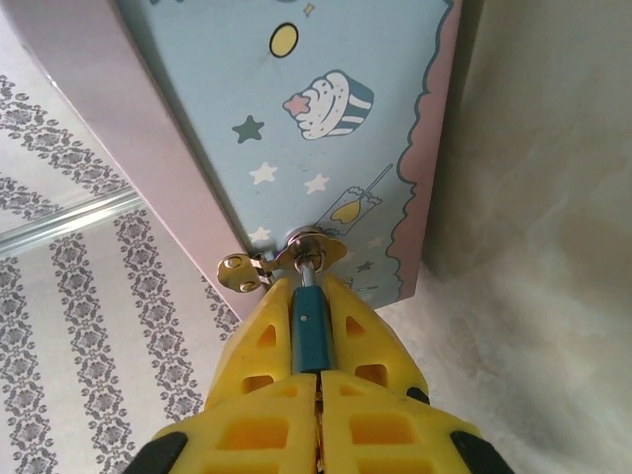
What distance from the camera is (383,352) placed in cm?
10.2

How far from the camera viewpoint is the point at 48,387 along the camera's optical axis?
0.719 meters

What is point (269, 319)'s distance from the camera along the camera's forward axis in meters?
0.103

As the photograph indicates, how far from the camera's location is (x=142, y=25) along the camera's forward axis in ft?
0.213

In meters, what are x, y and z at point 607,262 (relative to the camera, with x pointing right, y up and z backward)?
(0.057, -0.005, -0.075)

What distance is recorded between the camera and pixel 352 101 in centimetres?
8.7

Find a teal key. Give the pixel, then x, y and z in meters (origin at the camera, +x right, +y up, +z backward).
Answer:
(310, 336), at (-0.001, -0.024, -0.095)

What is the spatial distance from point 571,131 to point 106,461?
0.847 m

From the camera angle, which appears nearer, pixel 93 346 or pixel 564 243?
pixel 564 243

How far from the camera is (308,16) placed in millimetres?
71

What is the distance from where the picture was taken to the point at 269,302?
10.6 centimetres

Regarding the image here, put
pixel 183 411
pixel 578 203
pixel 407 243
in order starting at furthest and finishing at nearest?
pixel 183 411
pixel 407 243
pixel 578 203

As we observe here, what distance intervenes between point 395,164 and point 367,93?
0.025m

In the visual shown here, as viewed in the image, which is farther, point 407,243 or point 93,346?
point 93,346

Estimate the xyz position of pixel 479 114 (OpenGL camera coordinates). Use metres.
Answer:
(0.041, 0.031, -0.098)

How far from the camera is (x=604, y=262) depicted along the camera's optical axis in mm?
76

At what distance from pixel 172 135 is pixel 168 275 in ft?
2.455

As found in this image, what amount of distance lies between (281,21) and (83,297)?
843 mm
